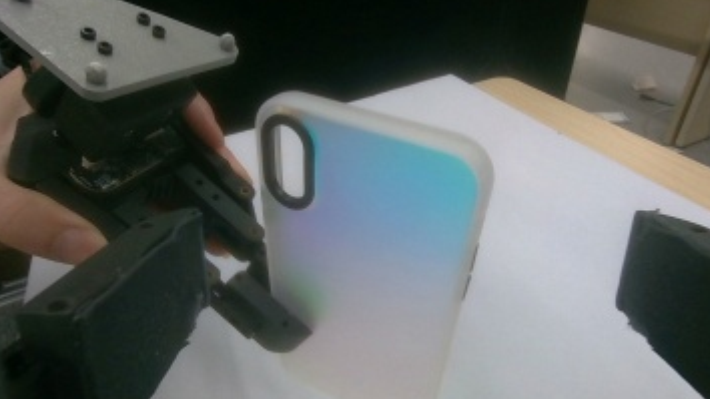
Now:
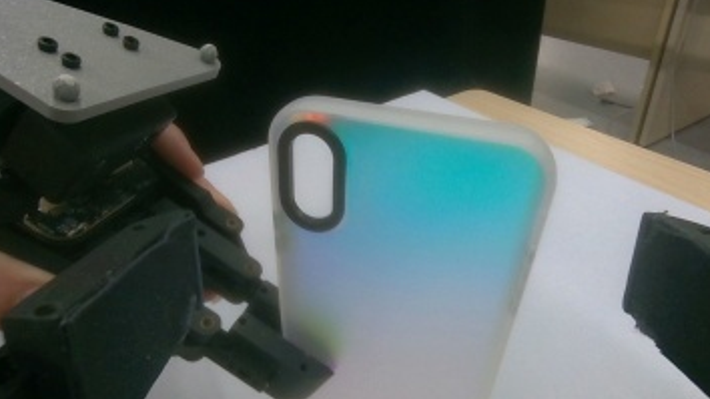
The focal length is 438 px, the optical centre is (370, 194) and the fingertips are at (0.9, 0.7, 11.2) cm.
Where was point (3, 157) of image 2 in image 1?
[55, 120]
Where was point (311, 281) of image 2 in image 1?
[293, 251]
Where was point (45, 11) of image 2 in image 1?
[90, 2]
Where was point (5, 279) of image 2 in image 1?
[50, 220]
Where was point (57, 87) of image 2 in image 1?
[88, 72]
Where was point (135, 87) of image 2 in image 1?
[157, 71]
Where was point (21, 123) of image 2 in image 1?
[67, 95]
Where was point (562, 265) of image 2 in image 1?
[564, 255]
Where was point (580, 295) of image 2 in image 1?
[579, 285]
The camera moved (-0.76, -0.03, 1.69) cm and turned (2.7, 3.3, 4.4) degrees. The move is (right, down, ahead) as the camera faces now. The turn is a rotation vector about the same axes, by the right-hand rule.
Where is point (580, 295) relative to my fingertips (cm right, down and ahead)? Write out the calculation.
In image 1: (579, 285)
Lens distortion: small
Without the rotation = (579, 285) rotated by (-2.7, -3.3, -4.4) degrees = (558, 289)
Disparity in x = 558 - 580 = -22 px
Pixels from centre = 558 - 370 = 188 px
Depth = (focal length * move right - pixels from centre * move ahead) / disparity = (438 * (-0.76) - 188 * 1.69) / (-22) = (-332.88 - 317.72) / (-22) = -650.6 / (-22) = 29.6 cm
Right of the camera = (x - centre x) * depth / focal length = (580 - 370) * 29.6 / 438 = 14.2 cm
Down from the camera = (y - centre y) * depth / focal length = (295 - 194) * 29.6 / 438 = 6.8 cm
From the fingertips = (right, down, depth) - fingertips = (14.2, 6.8, 29.6) - (0.9, 0.7, 11.2) = (13.3, 6.1, 18.4) cm
Between the fingers? no
